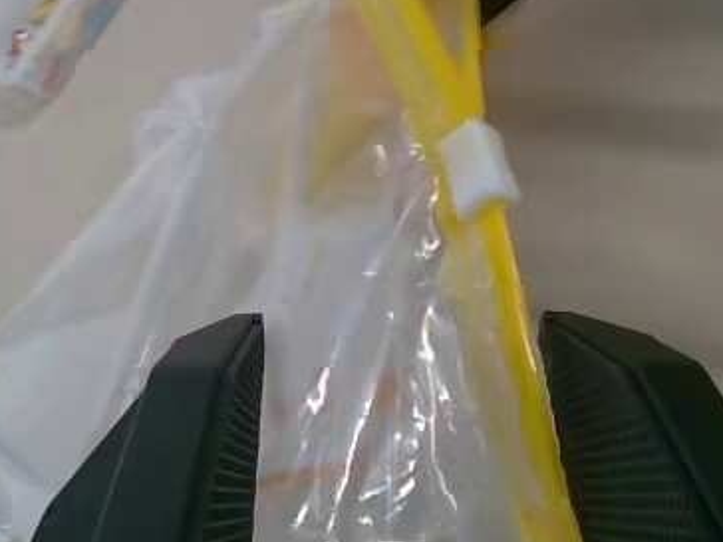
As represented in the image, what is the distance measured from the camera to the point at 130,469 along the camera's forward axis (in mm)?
66

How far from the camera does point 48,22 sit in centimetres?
36.3

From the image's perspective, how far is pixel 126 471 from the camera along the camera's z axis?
66mm

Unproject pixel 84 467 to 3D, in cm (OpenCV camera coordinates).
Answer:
(-2.5, 1.8, 6.9)

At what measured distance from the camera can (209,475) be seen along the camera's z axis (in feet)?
0.213

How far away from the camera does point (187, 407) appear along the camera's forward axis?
0.072m

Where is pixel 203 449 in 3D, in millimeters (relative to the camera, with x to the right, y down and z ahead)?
(-14, 15, 67)

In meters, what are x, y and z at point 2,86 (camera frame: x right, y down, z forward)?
(-0.188, -0.097, 0.404)

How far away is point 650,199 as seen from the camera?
0.167 m

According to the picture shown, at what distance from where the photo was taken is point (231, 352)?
0.267 ft

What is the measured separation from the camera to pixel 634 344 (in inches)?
3.26

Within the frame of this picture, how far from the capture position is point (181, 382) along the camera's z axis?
0.076 metres
